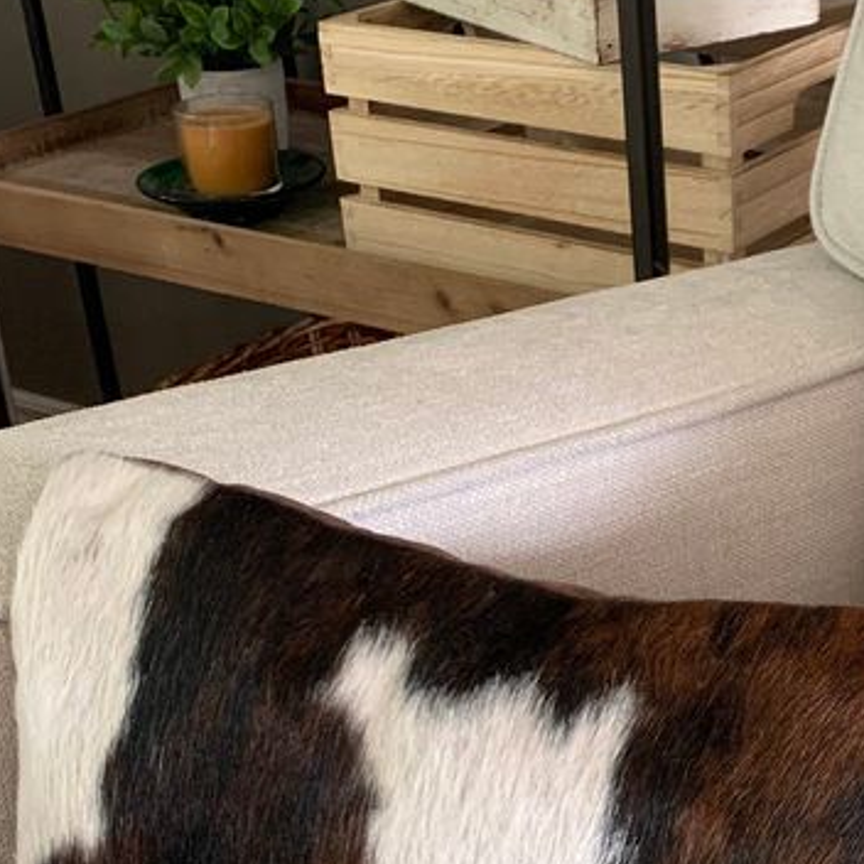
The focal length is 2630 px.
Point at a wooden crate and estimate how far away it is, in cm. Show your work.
Pixel: (560, 148)
Edges: (335, 143), (816, 148)
Size in pixels = √((816 − 335)² + (148 − 143)²) = 481 px
Real size ≈ 31.7 cm
Depth = focal length × real size / size in pixels = 2630 × 31.7 / 481 = 173.3 cm
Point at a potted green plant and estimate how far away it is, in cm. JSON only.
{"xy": [217, 3], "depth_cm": 193.3}
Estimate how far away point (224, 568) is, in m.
1.11
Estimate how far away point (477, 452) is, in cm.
122.5
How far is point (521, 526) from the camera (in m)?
1.23
